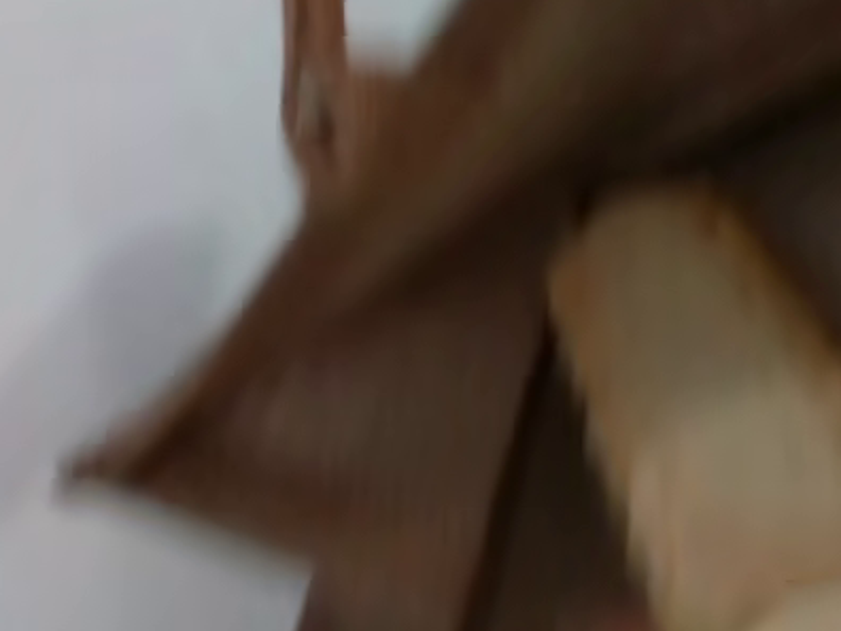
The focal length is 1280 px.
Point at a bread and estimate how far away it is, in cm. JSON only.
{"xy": [754, 483], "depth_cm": 28.8}
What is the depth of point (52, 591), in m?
0.40
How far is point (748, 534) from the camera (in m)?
0.28
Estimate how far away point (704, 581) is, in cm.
27.5
